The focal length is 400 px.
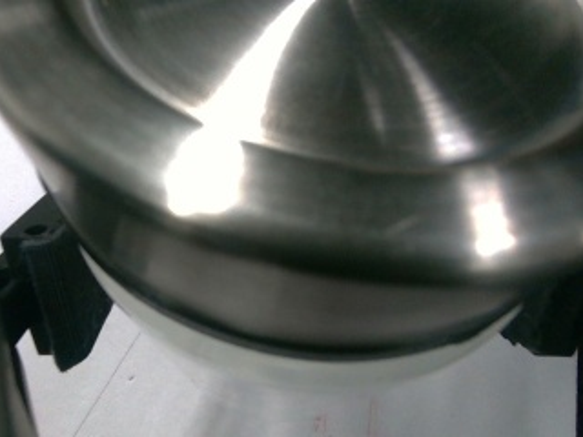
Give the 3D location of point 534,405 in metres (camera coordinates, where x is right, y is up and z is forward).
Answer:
(0.114, -0.088, 0.193)

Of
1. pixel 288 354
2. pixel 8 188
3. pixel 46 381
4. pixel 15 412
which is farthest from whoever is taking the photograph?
pixel 8 188

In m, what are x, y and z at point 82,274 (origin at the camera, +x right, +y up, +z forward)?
(-0.044, -0.012, 0.080)

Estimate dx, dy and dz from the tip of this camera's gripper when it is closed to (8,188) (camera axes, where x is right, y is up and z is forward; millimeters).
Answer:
(-166, 13, 116)

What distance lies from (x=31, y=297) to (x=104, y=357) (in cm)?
12.3

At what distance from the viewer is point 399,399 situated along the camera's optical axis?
187mm

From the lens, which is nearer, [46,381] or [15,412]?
[15,412]

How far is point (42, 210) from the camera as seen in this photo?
80 millimetres

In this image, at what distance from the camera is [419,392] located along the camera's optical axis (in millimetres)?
190

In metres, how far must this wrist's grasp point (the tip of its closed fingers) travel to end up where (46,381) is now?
0.149

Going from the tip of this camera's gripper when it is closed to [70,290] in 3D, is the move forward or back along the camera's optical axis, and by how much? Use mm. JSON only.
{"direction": "back", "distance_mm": 32}

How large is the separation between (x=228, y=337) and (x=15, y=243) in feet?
0.146

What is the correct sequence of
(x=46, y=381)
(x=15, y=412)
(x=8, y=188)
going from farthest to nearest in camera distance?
(x=8, y=188), (x=46, y=381), (x=15, y=412)

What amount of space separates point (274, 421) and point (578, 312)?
135 millimetres

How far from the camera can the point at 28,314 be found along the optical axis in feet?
0.244

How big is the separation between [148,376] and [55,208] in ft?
0.409

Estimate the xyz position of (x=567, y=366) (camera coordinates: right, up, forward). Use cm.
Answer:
(13.6, -7.4, 20.5)

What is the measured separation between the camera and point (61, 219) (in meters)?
0.077

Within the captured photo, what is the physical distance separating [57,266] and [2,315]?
1.3 centimetres

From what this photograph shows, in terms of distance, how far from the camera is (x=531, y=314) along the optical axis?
3.27 inches

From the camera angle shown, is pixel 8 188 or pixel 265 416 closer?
pixel 265 416

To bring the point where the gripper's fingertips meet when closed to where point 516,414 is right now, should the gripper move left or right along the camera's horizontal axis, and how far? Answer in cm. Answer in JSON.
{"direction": "right", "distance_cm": 10.7}

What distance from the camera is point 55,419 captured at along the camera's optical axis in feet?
0.540

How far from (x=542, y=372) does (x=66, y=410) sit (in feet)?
0.739

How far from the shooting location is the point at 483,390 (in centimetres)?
19.4

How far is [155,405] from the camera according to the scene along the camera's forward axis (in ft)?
0.566

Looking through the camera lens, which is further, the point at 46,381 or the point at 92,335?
the point at 46,381
